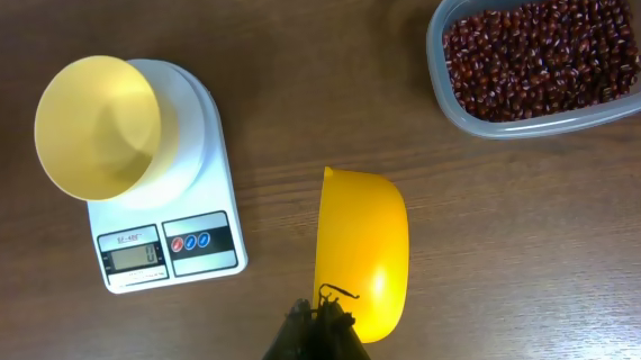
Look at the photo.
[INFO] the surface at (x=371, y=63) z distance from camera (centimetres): 35
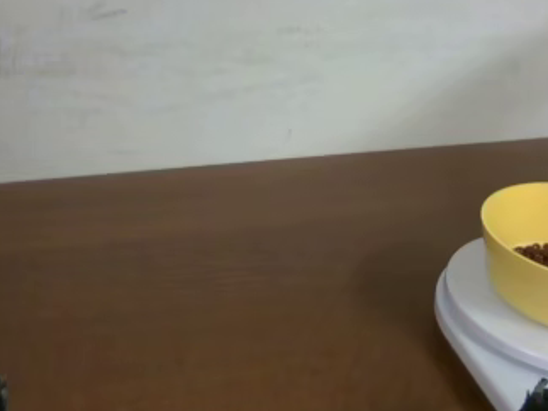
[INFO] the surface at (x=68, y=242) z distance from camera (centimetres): 48
